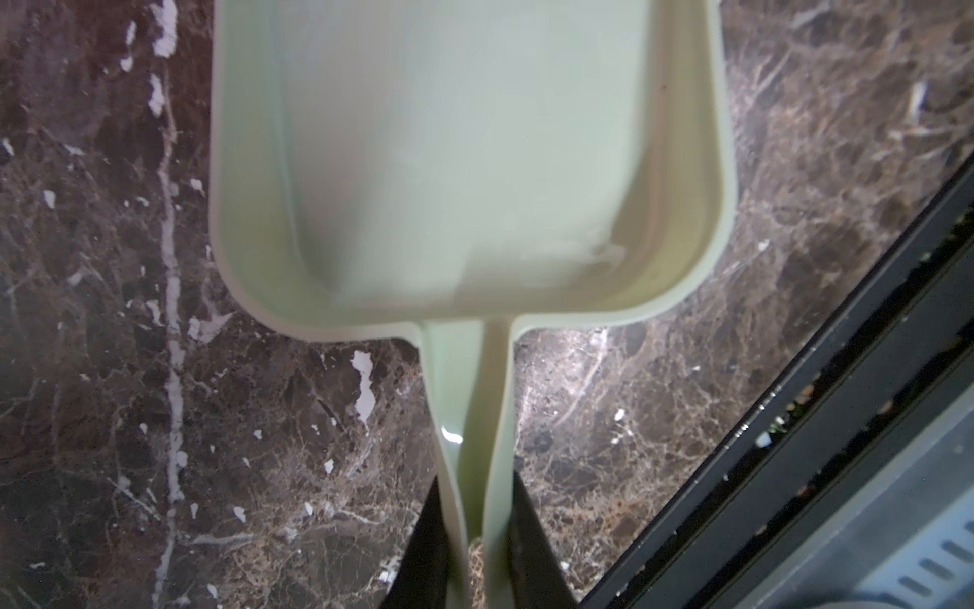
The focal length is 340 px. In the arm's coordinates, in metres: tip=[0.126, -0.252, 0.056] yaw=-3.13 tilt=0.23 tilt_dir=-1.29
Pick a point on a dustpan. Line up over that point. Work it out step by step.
Dustpan: at (472, 163)
Where the gripper would land: (481, 396)
Gap right in the image ≈ -0.002 m
Gap up in the image ≈ 0.083 m
Image right, in the arm's axes = (cos(yaw), sin(yaw)) = (cos(-3.13), sin(-3.13)) = (-1.000, -0.012)
Image up, in the arm's axes = (-sin(yaw), cos(yaw)) = (0.012, -1.000)
Move = gap right × image right + gap up × image up = -0.002 × (-1.000, -0.012) + 0.083 × (0.012, -1.000) = (0.003, -0.083) m
New position = tip + move = (0.126, -0.252) + (0.003, -0.083) = (0.129, -0.335) m
Length of the move = √(0.003² + (-0.083)²) = 0.083 m
Lined up to begin with (within 0.02 m)? 0.083 ≥ 0.02, so no
